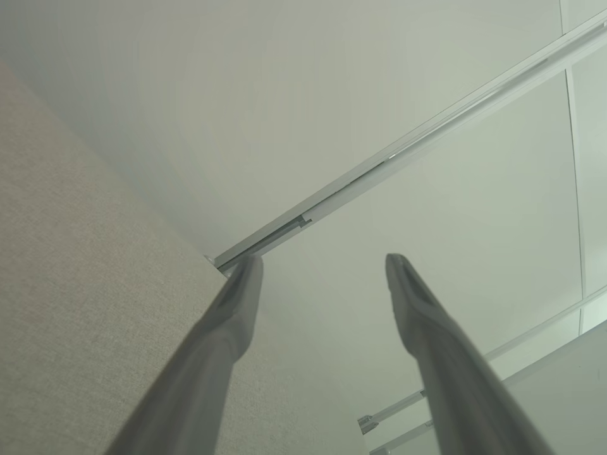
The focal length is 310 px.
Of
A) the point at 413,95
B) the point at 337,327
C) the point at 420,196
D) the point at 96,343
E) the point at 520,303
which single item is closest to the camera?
the point at 96,343

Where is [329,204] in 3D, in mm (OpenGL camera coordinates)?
(70, 59, -805)

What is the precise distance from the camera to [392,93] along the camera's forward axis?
27.46 inches

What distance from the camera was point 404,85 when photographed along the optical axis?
0.69 metres

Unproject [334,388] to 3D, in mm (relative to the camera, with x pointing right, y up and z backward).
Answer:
(71, -371, -691)

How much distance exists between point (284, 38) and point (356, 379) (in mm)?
1116

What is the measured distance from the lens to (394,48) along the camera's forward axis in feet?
2.14

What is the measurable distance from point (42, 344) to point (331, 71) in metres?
0.64

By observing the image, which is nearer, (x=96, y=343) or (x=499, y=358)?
(x=96, y=343)

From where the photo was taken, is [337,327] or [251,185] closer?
[251,185]

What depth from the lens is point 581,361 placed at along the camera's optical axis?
1169 millimetres

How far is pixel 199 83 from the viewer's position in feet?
2.02

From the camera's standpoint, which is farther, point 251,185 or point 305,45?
point 251,185

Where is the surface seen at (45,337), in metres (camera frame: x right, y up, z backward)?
(-0.161, -0.068, -0.198)

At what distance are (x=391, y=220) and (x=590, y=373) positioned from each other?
1.14 m

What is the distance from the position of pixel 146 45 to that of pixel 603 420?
1767mm

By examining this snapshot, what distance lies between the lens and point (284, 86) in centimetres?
64.8

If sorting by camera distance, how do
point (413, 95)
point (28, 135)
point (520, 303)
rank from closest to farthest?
point (28, 135)
point (413, 95)
point (520, 303)

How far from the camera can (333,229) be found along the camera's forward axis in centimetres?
83.8

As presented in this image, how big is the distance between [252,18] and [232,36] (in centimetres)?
4.9

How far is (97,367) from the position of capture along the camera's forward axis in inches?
8.49

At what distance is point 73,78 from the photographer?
567 millimetres

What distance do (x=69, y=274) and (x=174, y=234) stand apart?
0.20 metres
